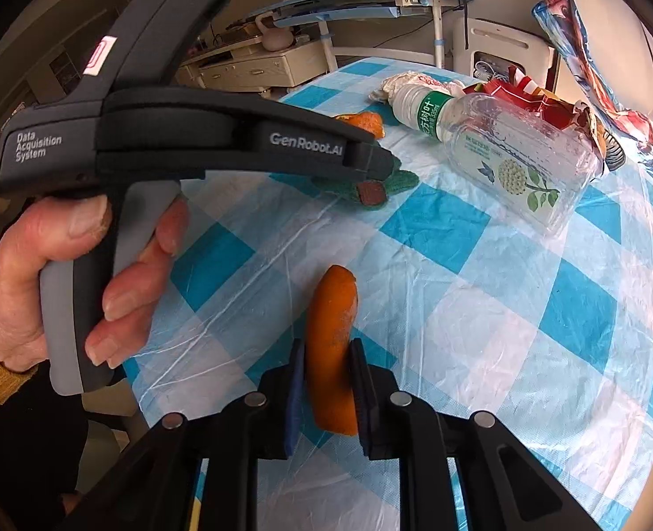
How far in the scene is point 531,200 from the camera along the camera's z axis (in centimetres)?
12.8

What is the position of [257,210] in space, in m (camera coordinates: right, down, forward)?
(-0.051, -0.041, 0.194)

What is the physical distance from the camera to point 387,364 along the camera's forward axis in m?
0.118

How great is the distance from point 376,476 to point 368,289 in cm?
9.3

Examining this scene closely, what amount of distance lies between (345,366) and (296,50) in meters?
1.472

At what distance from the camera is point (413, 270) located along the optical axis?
143 mm

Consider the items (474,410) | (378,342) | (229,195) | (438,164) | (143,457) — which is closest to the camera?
(143,457)

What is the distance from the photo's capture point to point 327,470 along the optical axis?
0.311 feet

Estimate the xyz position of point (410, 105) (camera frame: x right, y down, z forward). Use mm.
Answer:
(65, -125, 178)

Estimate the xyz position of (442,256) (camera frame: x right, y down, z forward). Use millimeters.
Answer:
(65, -5, 144)

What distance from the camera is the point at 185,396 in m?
0.125

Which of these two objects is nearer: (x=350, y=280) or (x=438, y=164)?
(x=350, y=280)

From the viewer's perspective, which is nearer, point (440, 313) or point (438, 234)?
point (440, 313)

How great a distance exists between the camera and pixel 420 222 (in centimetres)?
16.0

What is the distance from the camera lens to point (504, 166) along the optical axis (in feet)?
0.437

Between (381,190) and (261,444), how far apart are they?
14.7 centimetres

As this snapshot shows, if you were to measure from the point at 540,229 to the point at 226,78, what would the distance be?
206.2cm

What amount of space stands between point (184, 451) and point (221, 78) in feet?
7.084

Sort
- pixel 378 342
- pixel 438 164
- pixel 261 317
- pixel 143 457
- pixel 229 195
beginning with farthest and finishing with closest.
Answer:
pixel 229 195, pixel 438 164, pixel 261 317, pixel 378 342, pixel 143 457

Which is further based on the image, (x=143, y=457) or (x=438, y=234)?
(x=438, y=234)

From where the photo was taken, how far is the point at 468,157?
6.08 inches

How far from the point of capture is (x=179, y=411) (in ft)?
0.394

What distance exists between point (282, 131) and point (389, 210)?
0.120m
